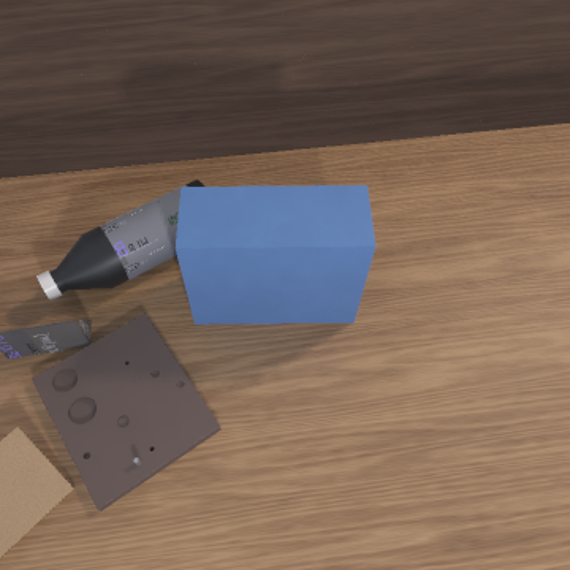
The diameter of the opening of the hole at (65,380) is 25 mm.
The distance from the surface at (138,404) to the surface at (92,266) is 150 mm.
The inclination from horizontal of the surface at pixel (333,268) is 90°.
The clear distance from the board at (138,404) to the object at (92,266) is 42 mm.
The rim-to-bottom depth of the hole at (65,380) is 6 mm.
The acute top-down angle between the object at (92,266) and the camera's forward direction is 53°.
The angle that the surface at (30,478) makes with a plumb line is 73°.
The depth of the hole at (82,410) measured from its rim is 6 mm.
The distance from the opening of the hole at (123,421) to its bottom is 3 mm.
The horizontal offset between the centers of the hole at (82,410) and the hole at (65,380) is 39 mm.
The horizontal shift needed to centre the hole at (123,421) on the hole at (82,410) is 43 mm.
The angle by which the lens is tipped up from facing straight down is 31°.
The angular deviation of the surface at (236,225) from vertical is 90°.
